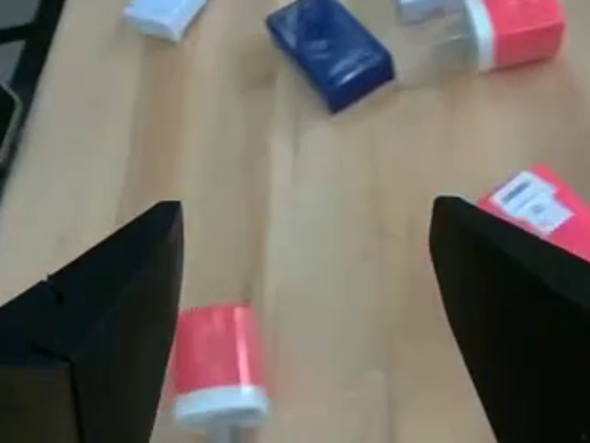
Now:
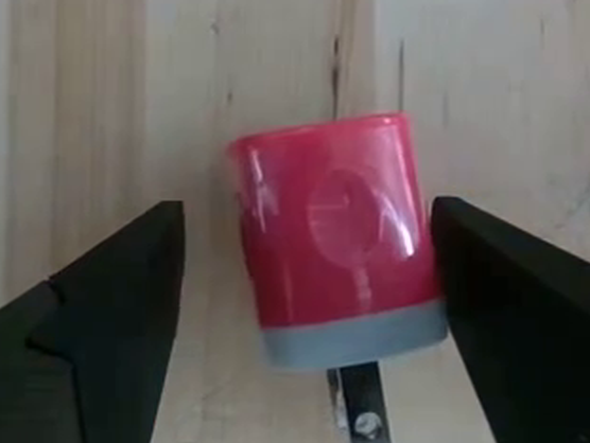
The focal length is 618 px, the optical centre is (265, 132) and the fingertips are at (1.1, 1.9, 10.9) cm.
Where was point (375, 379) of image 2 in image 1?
[251, 442]
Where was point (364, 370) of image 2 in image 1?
[244, 433]
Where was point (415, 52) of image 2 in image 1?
[284, 291]
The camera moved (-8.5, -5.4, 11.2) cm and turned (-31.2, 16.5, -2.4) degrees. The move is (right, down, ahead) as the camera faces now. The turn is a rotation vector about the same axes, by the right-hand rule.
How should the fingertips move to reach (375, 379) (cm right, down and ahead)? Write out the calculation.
In image 1: (251, 442)
Lens distortion: small
With the camera's turn undone = (251, 442) rotated by (31.2, -16.5, 2.4) degrees = (68, 82)
Disparity in x = 68 - 375 = -307 px
Pixels from centre = 68 - 265 = -197 px
Depth = (focal length * move right - pixels from centre * move ahead) / disparity = (618 * (-8.5) - (-197) * 11.2) / (-307) = (-5253 - (-2206.4)) / (-307) = -3046.6 / (-307) = 9.9 cm
Right of the camera = (x - centre x) * depth / focal length = (375 - 265) * 9.9 / 618 = 1.8 cm
Down from the camera = (y - centre y) * depth / focal length = (379 - 132) * 9.9 / 618 = 4.0 cm
Offset = (right, down, depth) - fingertips = (1.8, 4.0, 9.9) - (1.1, 1.9, 10.9) = (0.7, 2.1, -1.0) cm
Between the fingers? maybe
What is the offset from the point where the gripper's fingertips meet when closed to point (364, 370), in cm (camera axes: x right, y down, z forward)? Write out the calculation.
In image 1: (244, 433)
Lens distortion: small
With the camera's turn undone = (244, 433) rotated by (31.2, -16.5, 2.4) degrees = (61, 74)
Disparity in x = 61 - 364 = -303 px
Pixels from centre = 61 - 265 = -204 px
Depth = (focal length * move right - pixels from centre * move ahead) / disparity = (618 * (-8.5) - (-204) * 11.2) / (-303) = (-5253 - (-2284.8)) / (-303) = -2968.2 / (-303) = 9.8 cm
Right of the camera = (x - centre x) * depth / focal length = (364 - 265) * 9.8 / 618 = 1.6 cm
Down from the camera = (y - centre y) * depth / focal length = (370 - 132) * 9.8 / 618 = 3.8 cm
Offset = (right, down, depth) - fingertips = (1.6, 3.8, 9.8) - (1.1, 1.9, 10.9) = (0.5, 1.9, -1.1) cm
Between the fingers? maybe
